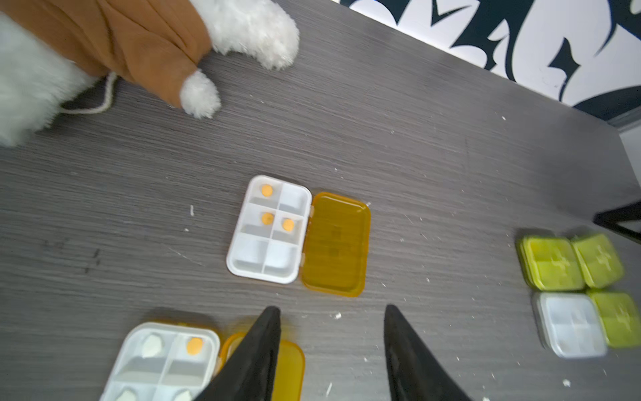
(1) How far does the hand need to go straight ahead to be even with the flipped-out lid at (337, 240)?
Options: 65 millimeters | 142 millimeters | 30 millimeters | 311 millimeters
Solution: 142 millimeters
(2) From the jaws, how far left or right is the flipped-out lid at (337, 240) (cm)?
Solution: 1.3 centimeters right
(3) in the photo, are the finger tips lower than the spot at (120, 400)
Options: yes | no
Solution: no
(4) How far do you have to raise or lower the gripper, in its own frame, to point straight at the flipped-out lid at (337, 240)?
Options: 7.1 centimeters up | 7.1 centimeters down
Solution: 7.1 centimeters down
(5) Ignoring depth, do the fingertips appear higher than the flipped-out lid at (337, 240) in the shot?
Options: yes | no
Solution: no
